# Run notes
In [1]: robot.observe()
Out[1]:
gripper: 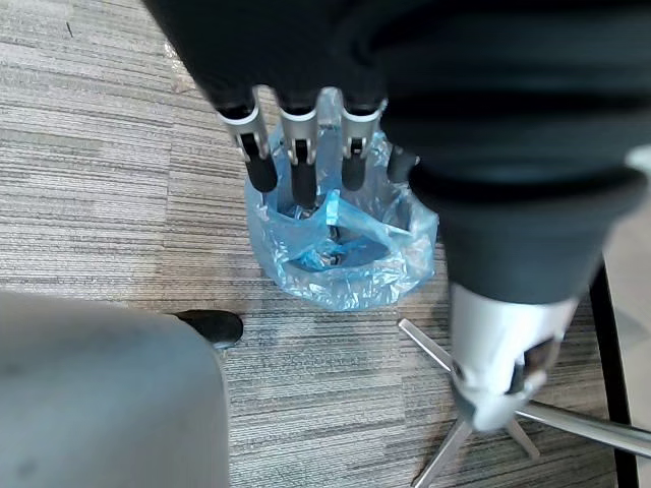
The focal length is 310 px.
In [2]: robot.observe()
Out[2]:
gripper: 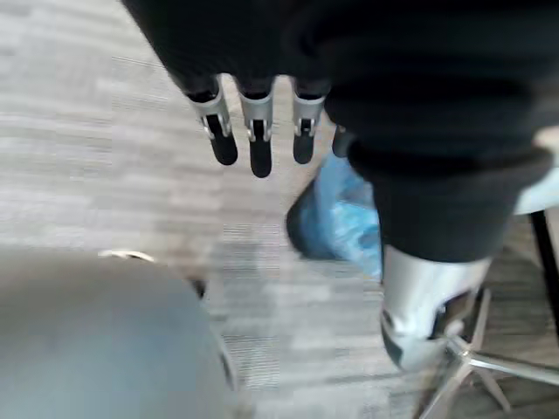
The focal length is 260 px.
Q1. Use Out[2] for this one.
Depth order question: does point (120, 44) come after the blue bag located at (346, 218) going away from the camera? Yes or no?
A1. yes

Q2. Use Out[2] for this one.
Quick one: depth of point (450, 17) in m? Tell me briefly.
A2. About 0.039 meters from the camera.

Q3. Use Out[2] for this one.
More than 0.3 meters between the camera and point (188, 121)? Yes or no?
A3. yes

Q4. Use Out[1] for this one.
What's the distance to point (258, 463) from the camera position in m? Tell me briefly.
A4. It's about 0.529 meters away.

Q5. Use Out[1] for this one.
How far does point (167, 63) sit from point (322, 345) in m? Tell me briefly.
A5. roughly 0.632 meters

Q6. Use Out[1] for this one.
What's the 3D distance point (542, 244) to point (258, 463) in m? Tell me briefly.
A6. Best guess: 0.617 meters.

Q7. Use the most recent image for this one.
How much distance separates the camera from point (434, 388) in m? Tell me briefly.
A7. That's 0.672 meters.

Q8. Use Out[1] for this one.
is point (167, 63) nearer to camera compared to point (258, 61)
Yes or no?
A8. no

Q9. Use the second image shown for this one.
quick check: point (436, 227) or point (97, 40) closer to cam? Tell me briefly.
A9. Point (436, 227), by the look of it.

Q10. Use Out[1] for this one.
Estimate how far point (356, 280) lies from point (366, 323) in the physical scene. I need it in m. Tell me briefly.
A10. Somewhere around 0.327 meters.

